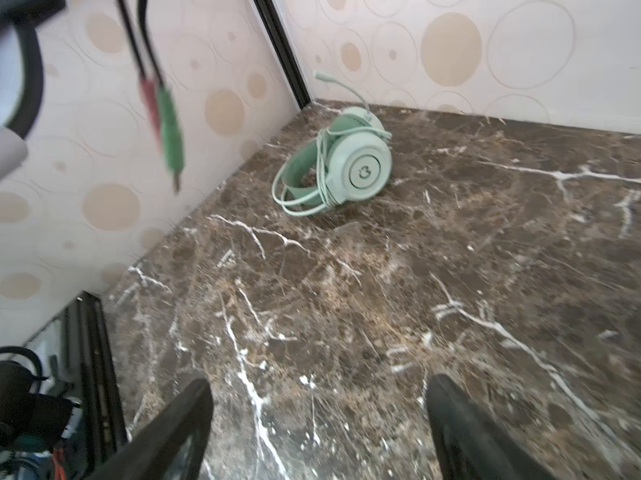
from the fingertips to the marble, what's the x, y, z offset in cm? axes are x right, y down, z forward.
21.7, -1.4, 20.5

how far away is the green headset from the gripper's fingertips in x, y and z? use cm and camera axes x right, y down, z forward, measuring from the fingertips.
4.2, -16.3, 29.4

